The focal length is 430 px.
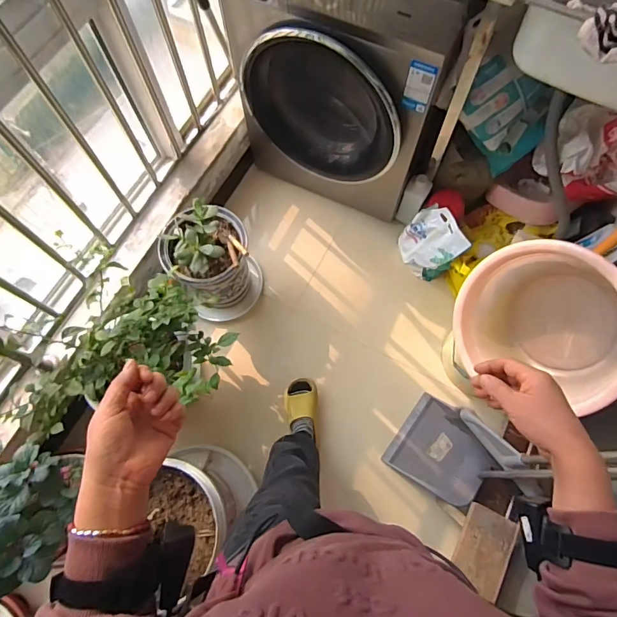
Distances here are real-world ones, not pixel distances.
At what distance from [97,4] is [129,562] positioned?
1.099 meters

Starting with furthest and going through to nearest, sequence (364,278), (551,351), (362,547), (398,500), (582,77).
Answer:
1. (364,278)
2. (398,500)
3. (551,351)
4. (582,77)
5. (362,547)

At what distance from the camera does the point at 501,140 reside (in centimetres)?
119.1

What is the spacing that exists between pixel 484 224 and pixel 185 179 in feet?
3.322

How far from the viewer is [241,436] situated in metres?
1.335

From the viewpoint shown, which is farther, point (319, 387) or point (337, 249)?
point (337, 249)

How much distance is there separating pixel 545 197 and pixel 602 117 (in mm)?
284

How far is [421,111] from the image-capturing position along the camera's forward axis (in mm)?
1054

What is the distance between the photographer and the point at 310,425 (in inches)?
50.10

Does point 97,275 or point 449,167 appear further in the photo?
point 449,167

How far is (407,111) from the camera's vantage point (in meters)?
1.098

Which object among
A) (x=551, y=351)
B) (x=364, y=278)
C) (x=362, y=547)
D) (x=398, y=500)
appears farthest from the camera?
(x=364, y=278)

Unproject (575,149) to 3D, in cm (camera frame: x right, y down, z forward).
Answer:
(69.9, -41.6, 111.5)

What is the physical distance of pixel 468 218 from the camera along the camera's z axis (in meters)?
1.488

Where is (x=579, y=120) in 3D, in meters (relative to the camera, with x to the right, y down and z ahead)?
(0.716, -0.499, 1.129)

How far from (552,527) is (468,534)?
749mm

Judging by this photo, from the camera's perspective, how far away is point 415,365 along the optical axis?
1397 millimetres

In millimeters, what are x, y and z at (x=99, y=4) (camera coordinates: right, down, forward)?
(-461, -671, 942)

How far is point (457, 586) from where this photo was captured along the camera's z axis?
31.8cm

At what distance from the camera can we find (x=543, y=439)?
17.12 inches

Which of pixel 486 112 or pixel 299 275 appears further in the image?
pixel 299 275

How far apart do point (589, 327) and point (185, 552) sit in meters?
0.951

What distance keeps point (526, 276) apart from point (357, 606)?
0.935m
